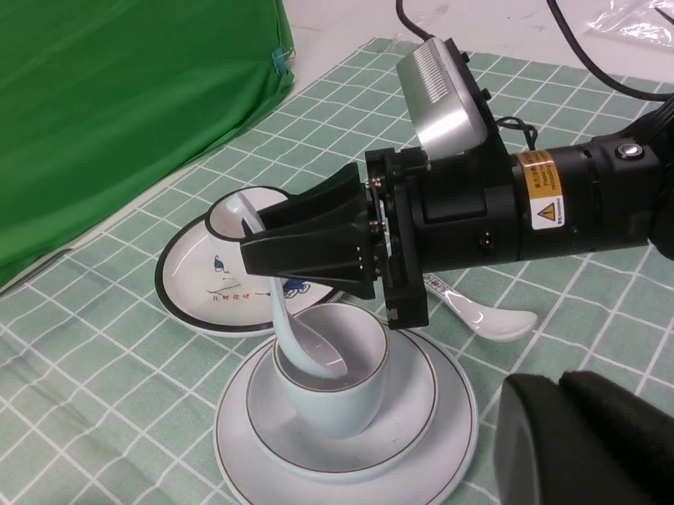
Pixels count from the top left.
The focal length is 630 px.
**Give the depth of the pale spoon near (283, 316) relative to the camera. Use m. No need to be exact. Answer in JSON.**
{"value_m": 0.38}

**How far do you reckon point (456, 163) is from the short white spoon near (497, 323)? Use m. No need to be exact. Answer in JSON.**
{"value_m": 0.22}

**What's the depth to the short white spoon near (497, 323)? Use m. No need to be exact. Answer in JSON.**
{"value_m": 0.49}

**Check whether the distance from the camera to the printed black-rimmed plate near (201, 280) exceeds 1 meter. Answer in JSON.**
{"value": false}

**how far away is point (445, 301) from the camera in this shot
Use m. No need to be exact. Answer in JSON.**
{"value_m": 0.53}

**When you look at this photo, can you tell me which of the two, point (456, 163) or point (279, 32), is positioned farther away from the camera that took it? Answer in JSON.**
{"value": "point (279, 32)"}

